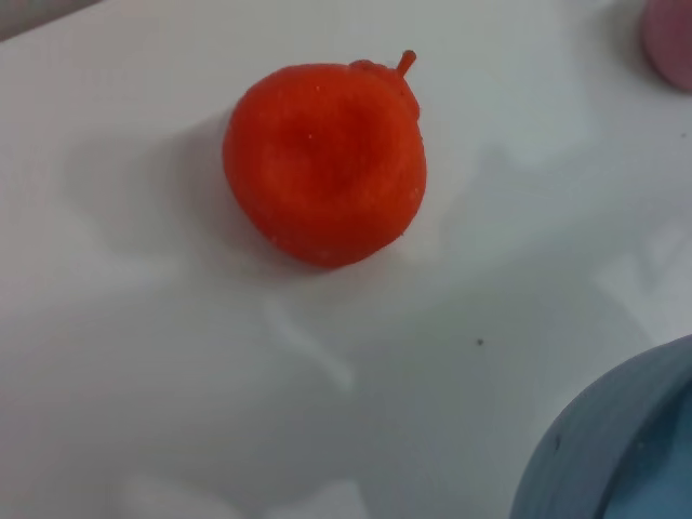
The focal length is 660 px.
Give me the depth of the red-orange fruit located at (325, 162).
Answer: 9.9 inches
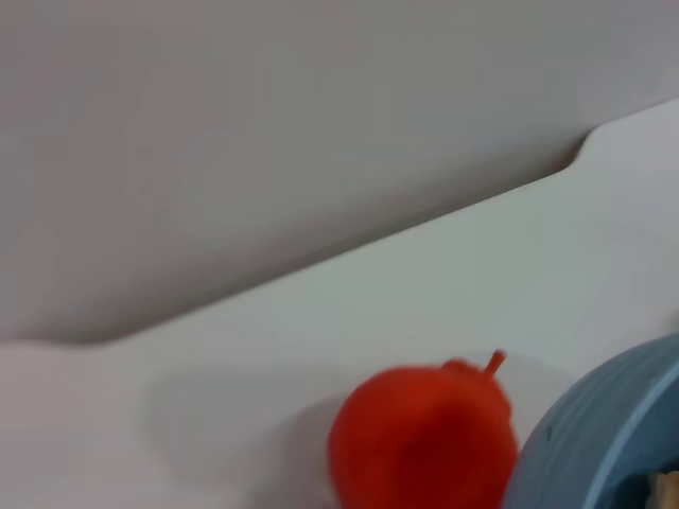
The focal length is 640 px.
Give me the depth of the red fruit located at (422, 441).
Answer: 10.5 inches
